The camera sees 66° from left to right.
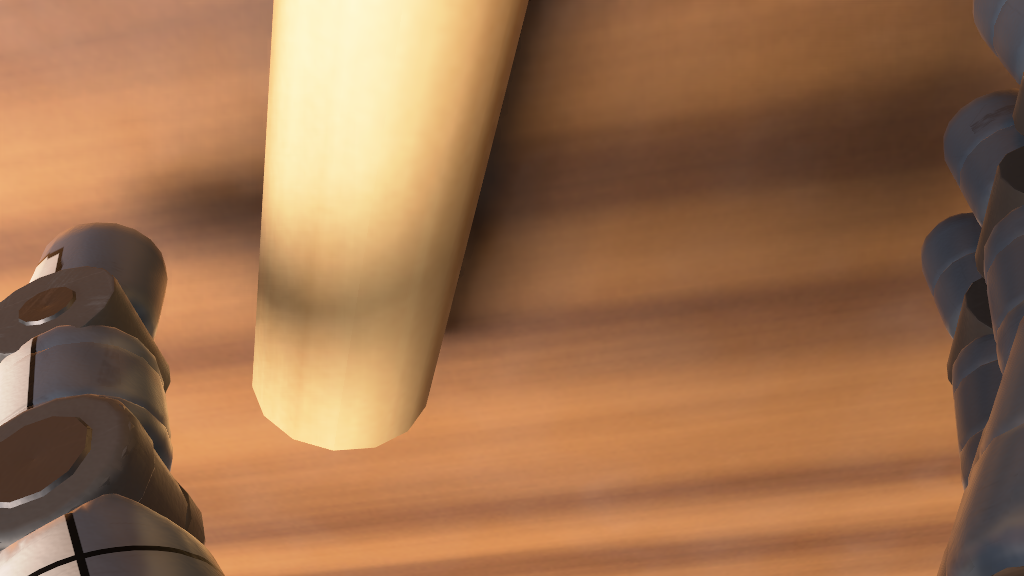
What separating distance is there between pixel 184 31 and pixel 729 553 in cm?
20.2

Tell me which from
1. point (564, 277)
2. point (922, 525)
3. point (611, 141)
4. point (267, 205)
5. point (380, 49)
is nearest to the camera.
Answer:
point (380, 49)

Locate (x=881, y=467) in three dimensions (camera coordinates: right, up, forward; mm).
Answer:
(100, -49, 216)

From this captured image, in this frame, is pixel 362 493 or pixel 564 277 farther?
pixel 362 493

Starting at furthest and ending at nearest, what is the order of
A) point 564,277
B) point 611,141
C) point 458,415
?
point 458,415, point 564,277, point 611,141

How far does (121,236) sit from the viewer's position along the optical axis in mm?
133

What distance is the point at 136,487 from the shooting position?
0.090 metres

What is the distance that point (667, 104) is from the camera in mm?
148

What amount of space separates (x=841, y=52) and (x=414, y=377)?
0.319 feet

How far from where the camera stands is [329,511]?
0.224m

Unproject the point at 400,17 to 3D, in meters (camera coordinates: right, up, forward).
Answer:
(-0.014, 0.034, 0.101)

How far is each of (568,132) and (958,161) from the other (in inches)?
2.57

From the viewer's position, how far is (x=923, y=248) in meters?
0.142

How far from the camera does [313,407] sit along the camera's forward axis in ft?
0.480

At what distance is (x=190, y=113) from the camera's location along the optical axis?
147mm

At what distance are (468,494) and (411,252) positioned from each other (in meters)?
0.113

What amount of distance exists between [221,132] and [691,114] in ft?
0.290

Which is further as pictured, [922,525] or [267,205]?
[922,525]

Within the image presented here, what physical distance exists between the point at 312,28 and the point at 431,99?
1.8cm

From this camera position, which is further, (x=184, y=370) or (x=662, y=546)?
(x=662, y=546)

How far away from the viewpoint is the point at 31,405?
0.098 metres

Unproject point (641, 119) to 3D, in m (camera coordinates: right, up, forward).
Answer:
(0.024, 0.032, 0.150)

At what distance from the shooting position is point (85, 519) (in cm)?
8.1
